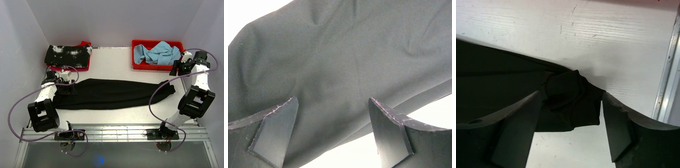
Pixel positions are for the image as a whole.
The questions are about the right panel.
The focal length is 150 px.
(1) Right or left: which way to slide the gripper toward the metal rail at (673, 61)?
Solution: Right.
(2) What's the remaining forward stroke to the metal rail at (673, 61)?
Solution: Approximately 10.2 centimetres.
